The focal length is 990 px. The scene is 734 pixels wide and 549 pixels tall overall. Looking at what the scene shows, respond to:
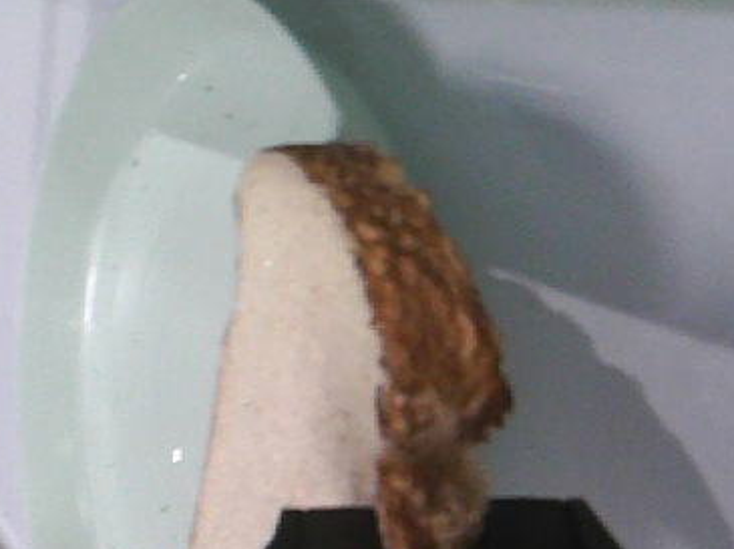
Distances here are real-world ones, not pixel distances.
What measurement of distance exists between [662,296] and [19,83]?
0.966 feet

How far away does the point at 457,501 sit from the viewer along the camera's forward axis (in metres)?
0.10

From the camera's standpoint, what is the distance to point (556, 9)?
0.496 feet

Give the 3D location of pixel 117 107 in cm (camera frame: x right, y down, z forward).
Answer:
(-6.3, -4.2, 25.5)

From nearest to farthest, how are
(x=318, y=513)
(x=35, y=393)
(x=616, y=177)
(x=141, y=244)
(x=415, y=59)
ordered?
(x=318, y=513) → (x=616, y=177) → (x=415, y=59) → (x=141, y=244) → (x=35, y=393)

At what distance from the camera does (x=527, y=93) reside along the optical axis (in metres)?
0.16

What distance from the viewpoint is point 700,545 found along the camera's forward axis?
130 millimetres

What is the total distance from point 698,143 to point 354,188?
0.05 metres

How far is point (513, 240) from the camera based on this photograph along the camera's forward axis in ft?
0.52

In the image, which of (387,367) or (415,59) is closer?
(387,367)

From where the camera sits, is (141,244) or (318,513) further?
(141,244)

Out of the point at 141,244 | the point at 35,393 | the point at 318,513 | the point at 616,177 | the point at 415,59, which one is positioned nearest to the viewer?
the point at 318,513

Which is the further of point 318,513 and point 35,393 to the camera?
point 35,393

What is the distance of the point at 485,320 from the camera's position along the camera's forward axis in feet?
0.39

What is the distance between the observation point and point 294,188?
5.36 inches

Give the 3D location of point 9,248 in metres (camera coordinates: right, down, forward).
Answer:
(-0.132, -0.009, 0.374)

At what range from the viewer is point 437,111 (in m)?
0.17

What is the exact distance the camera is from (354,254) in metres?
0.12

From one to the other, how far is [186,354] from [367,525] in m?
0.14

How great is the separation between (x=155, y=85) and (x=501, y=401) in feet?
0.52

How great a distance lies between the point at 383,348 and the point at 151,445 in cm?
16.4

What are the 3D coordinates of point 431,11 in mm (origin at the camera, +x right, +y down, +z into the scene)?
(11, -46, 175)
